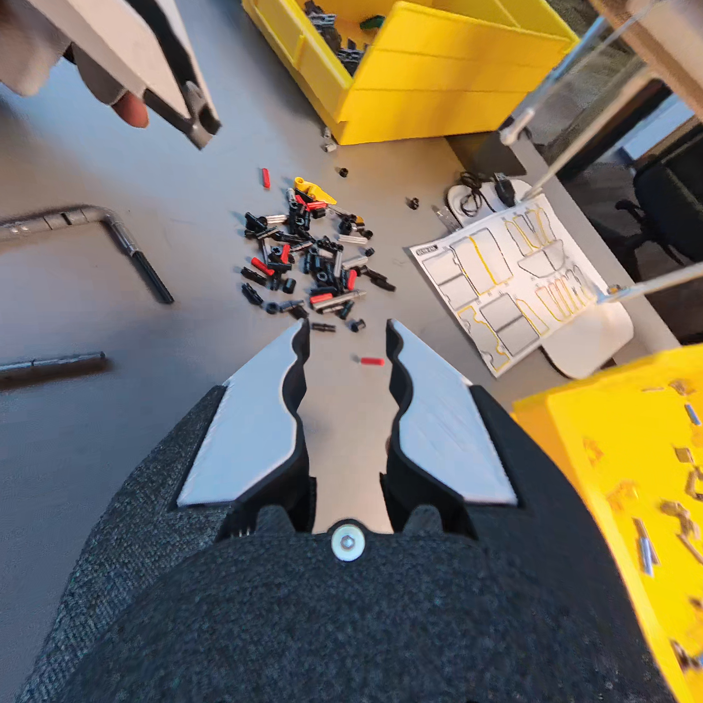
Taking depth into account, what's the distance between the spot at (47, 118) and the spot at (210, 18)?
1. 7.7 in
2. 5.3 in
1

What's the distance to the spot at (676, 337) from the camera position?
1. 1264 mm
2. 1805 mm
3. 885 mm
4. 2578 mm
2

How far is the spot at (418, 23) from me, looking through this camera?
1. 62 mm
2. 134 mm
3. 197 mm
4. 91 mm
3

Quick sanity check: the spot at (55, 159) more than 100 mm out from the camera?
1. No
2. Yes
2

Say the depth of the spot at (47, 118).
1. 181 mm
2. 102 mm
1

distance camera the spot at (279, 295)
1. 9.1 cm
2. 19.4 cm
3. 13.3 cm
2

